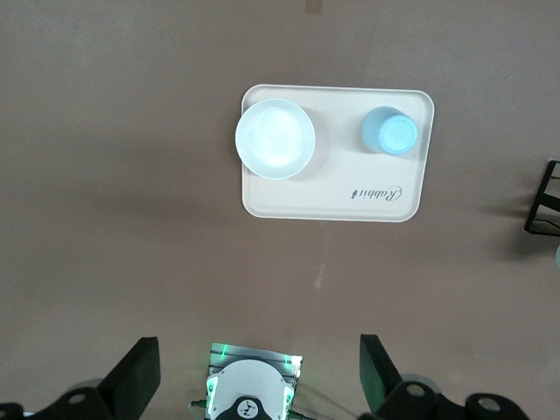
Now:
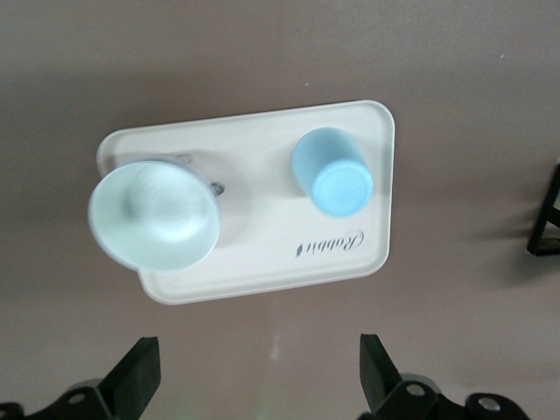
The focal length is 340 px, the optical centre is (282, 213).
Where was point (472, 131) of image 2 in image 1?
[487, 126]
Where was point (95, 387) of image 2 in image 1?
on the gripper
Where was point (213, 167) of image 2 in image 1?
[310, 120]
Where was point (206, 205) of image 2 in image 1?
[302, 142]
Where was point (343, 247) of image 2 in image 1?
[385, 197]
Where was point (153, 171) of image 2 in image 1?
[275, 114]
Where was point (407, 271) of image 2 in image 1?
[430, 228]
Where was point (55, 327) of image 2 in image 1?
[170, 222]
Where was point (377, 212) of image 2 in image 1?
[414, 174]
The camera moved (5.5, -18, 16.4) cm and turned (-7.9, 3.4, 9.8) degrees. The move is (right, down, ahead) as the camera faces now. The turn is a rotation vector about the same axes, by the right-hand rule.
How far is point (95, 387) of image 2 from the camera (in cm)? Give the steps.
Match in image 1: it moves with the camera, so can't triangulate
Depth ≈ 11.3 cm
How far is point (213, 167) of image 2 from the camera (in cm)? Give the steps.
Match in image 1: (310, 120)
Lens distortion: small
With the camera's turn undone = (310, 120) rotated by (7.9, -3.4, -9.8) degrees = (270, 66)
Parallax in y = 66 - 167 = -101 px
Pixels from centre = 66 - 213 = -147 px
Depth = (focal length · move down - pixels from centre · move ahead) / parallax = (340 · (-18) - (-147) · 16.4) / (-101) = (-6120 - (-2410.8)) / (-101) = -3709.2 / (-101) = 36.7 cm
